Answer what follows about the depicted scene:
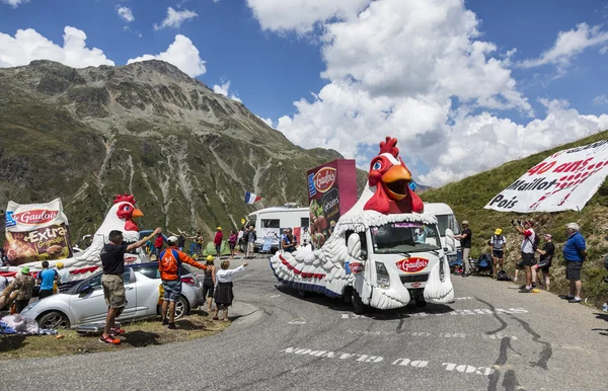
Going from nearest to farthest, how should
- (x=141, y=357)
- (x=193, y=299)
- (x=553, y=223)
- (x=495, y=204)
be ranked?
1. (x=141, y=357)
2. (x=193, y=299)
3. (x=553, y=223)
4. (x=495, y=204)

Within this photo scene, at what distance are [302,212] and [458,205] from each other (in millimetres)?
10076

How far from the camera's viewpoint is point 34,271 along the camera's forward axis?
13289 millimetres

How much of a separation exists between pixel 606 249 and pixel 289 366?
1175cm

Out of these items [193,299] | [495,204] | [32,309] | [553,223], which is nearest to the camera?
[32,309]

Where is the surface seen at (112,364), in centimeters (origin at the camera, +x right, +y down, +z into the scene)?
(-285, 251, 638)

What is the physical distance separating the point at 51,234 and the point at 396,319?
11949 millimetres

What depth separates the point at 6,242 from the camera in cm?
1427

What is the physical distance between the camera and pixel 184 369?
243 inches

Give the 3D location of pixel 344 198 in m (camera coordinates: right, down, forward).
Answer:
(1.28, 0.08, 13.63)

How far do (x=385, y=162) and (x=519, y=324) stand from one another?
5.05 m

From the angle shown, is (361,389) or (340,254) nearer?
(361,389)

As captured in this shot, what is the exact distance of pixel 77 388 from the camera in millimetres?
5348

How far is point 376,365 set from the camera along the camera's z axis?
6.21 m

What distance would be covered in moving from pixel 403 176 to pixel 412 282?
2678 mm

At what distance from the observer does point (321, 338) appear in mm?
8039

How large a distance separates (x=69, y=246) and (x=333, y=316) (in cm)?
1016

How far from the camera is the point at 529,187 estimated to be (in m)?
19.5

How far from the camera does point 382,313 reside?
10.2 m

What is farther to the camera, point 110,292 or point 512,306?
point 512,306

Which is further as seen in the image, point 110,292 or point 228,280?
point 228,280

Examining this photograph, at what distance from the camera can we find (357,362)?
6406 millimetres

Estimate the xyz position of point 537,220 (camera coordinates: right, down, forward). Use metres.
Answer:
(9.96, 1.06, 18.25)
